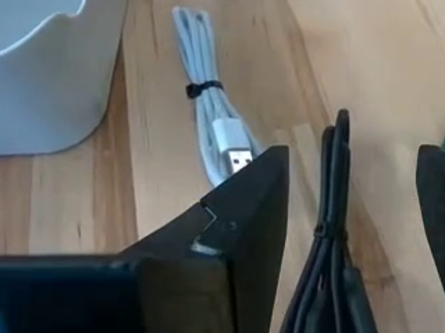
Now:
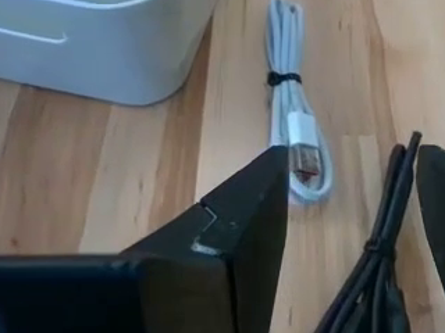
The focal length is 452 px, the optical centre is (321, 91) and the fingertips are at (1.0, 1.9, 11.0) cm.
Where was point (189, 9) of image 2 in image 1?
[80, 42]
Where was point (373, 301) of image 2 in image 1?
[331, 286]
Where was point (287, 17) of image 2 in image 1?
[194, 26]
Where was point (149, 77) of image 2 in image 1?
[63, 119]
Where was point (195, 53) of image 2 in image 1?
[109, 84]
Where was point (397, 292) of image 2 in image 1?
[353, 271]
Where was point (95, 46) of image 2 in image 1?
out of view
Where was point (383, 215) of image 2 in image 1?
[325, 200]
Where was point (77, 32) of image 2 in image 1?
out of view
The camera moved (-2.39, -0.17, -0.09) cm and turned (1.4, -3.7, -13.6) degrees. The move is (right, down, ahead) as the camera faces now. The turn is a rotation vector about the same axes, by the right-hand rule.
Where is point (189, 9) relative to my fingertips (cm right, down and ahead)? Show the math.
In image 1: (80, 42)
Lens distortion: small
Without the rotation = (80, 42) rotated by (-1.4, 3.7, 13.6) degrees = (133, 4)
Parallax in x = 133 − 189 = -56 px
Pixels from centre = 133 − 321 = -188 px
Depth = (focal length × move right − pixels from centre × move ahead) / parallax = (452 × (-2.39) − (-188) × (-0.09)) / (-56) = (-1080.28 − 16.92) / (-56) = -1097.2 / (-56) = 19.6 cm
Right of the camera = (x − centre x) × depth / focal length = (189 − 321) × 19.6 / 452 = -5.7 cm
Down from the camera = (y − centre y) × depth / focal length = (9 − 91) × 19.6 / 452 = -3.6 cm
From the fingertips = (right, down, depth) − fingertips = (-5.7, -3.6, 19.6) − (1.0, 1.9, 11.0) = (-6.7, -5.5, 8.6) cm
Between the fingers? no
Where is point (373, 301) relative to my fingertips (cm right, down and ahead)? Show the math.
In image 1: (331, 286)
Lens distortion: small
Without the rotation = (331, 286) rotated by (-1.4, 3.7, 13.6) degrees = (312, 299)
Parallax in x = 312 − 373 = -61 px
Pixels from centre = 312 − 321 = -9 px
Depth = (focal length × move right − pixels from centre × move ahead) / parallax = (452 × (-2.39) − (-9) × (-0.09)) / (-61) = (-1080.28 − 0.81) / (-61) = -1081.09 / (-61) = 17.7 cm
Right of the camera = (x − centre x) × depth / focal length = (373 − 321) × 17.7 / 452 = 2.0 cm
Down from the camera = (y − centre y) × depth / focal length = (301 − 91) × 17.7 / 452 = 8.2 cm
From the fingertips = (right, down, depth) − fingertips = (2.0, 8.2, 17.7) − (1.0, 1.9, 11.0) = (1.0, 6.3, 6.7) cm
Between the fingers? no
